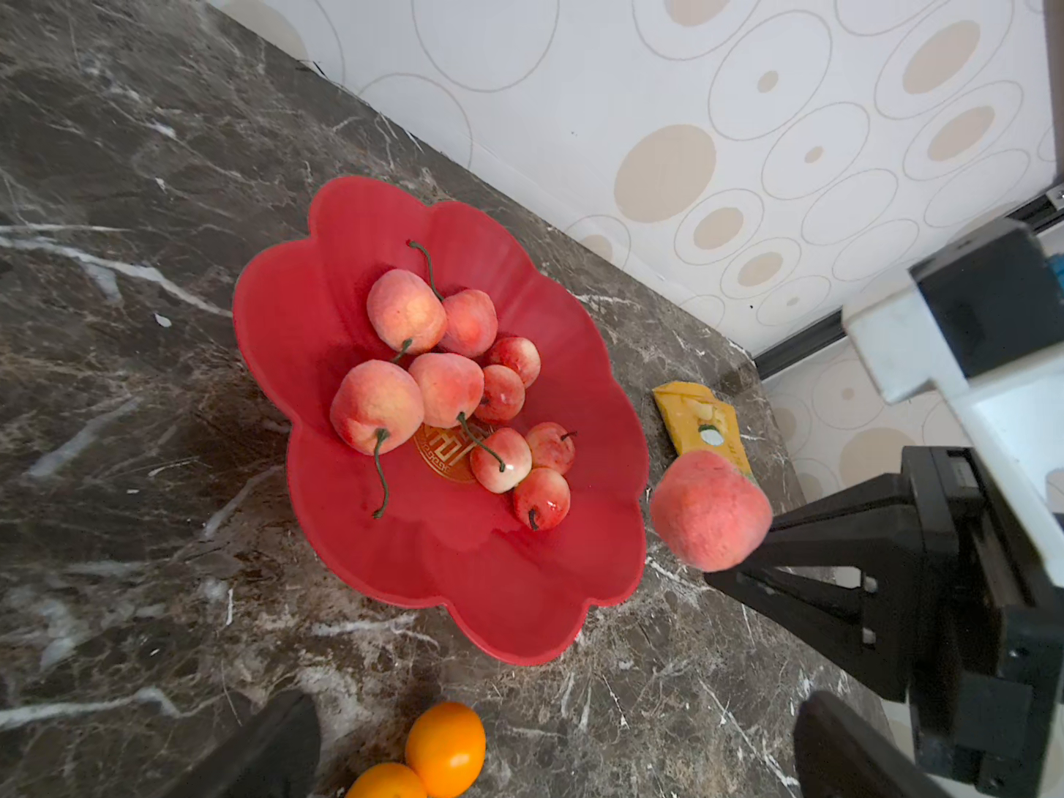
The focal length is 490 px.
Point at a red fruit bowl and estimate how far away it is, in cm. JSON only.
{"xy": [519, 583], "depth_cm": 26.4}
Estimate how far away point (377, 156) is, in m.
0.352
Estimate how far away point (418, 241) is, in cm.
29.4
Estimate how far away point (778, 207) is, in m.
0.564
